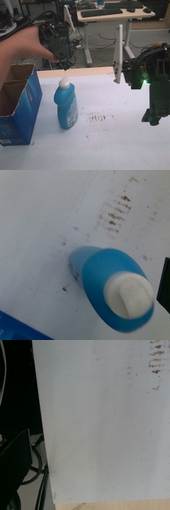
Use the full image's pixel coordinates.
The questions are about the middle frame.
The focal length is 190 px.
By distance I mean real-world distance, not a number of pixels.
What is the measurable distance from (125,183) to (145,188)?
0.034 metres

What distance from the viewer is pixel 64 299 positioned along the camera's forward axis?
0.325 m

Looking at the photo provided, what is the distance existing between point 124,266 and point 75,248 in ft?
0.588

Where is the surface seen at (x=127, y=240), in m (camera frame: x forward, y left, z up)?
(0.337, -0.069, 0.024)

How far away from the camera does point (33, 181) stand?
0.310 metres

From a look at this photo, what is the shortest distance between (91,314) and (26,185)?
24.3cm

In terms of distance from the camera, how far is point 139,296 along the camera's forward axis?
13.7 cm

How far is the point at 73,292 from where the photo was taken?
1.071 ft

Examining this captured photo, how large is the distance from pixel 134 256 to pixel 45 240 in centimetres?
15.1

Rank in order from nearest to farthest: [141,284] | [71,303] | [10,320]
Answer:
[141,284] → [10,320] → [71,303]

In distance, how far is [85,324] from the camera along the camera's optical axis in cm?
33.1

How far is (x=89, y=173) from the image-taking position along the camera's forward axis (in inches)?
12.75

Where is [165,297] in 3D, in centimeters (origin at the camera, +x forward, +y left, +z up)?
(11.0, -4.2, -2.3)

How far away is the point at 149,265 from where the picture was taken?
34.4cm

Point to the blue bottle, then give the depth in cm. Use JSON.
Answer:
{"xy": [111, 288], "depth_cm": 14.2}

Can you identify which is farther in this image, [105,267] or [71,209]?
[71,209]

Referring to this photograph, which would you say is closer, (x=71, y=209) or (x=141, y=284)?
(x=141, y=284)

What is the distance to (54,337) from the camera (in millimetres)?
324
